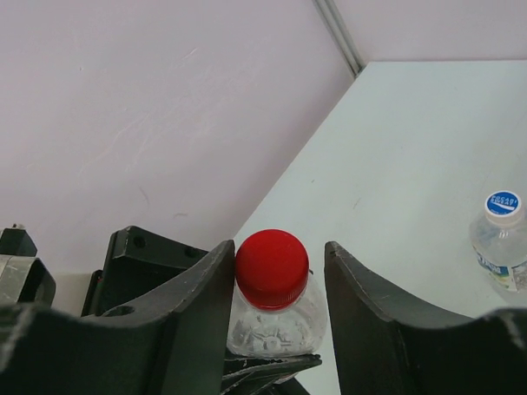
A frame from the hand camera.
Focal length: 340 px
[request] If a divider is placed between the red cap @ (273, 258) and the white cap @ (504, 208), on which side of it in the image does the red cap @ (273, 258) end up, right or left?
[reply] left
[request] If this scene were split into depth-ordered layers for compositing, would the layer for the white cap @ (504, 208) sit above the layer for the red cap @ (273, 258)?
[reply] no
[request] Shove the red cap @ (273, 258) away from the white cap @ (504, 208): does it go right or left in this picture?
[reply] left
